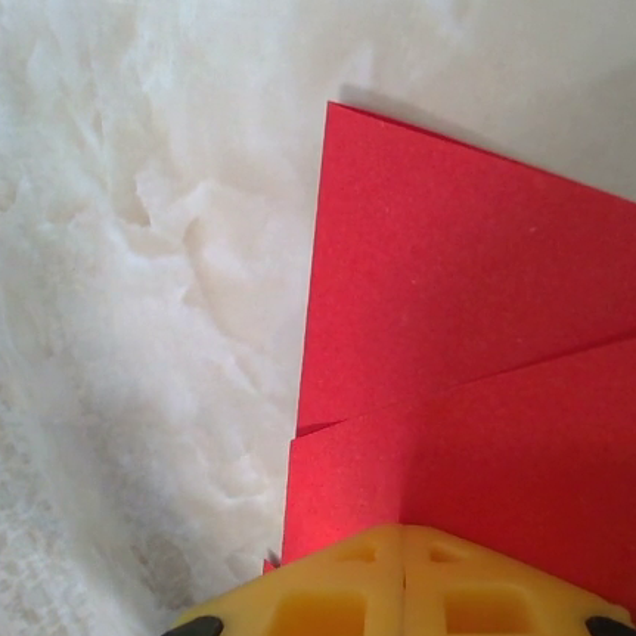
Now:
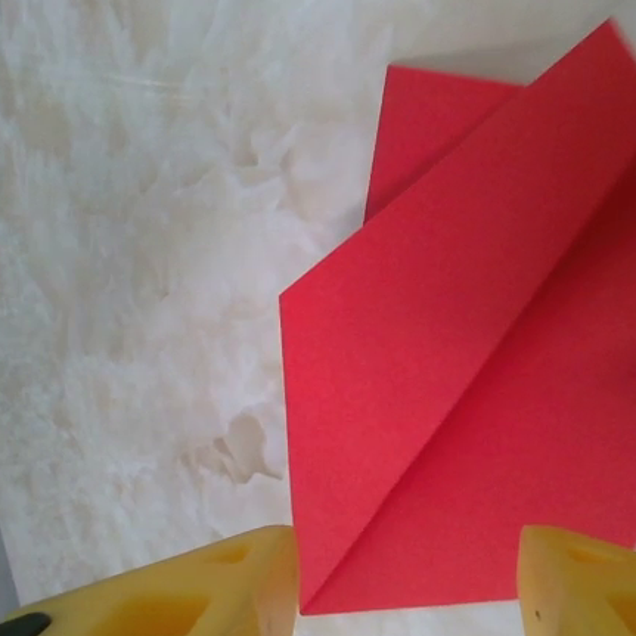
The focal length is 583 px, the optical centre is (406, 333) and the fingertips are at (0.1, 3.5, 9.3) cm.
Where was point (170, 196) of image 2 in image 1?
[36, 228]
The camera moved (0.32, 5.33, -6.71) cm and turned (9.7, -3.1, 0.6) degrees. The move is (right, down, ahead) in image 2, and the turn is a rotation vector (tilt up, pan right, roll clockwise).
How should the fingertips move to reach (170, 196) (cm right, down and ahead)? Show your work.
Match in image 1: (36, 228)
Lens distortion: small
With the camera's turn undone = (36, 228) rotated by (-9.7, 3.1, -0.6) degrees = (83, 333)
Disparity in y = 333 - 196 = 137 px
Pixels from centre = 333 - 333 = 0 px
Depth = (focal length * move down - pixels from centre * move ahead) / disparity = (583 * 5.33 - 0 * (-6.71)) / 137 = (3107.39 - 0) / 137 = 3107.39 / 137 = 22.7 cm
Right of the camera = (x - centre x) * depth / focal length = (170 - 406) * 22.7 / 583 = -9.2 cm
Down from the camera = (y - centre y) * depth / focal length = (196 - 333) * 22.7 / 583 = -5.3 cm
Offset = (right, down, depth) - fingertips = (-9.2, -5.3, 22.7) - (0.1, 3.5, 9.3) = (-9.3, -8.8, 13.4) cm
Between the fingers? no
